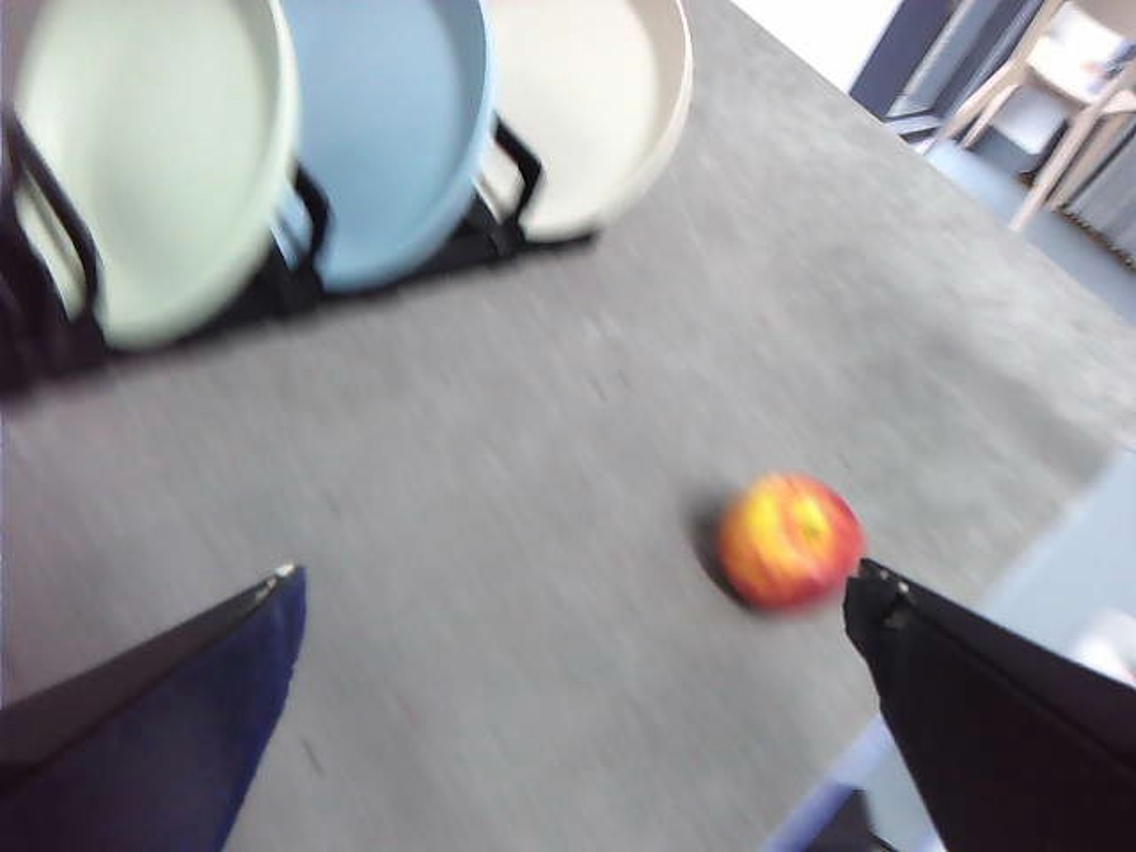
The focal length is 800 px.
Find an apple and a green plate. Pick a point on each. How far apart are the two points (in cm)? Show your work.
Apple: at (792, 540), depth ≈ 42.1 cm
Green plate: at (162, 162), depth ≈ 41.9 cm
Offset across the image ≈ 38.1 cm
Depth offset = 42.1 - 41.9 = 0.2 cm
Total distance = sqrt(offset across the image^2 + depth offset^2) = sqrt(38.1^2 + 0.2^2) = 38.1 cm
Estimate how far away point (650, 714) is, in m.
0.401
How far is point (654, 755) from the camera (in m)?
0.388
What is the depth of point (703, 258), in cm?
67.0
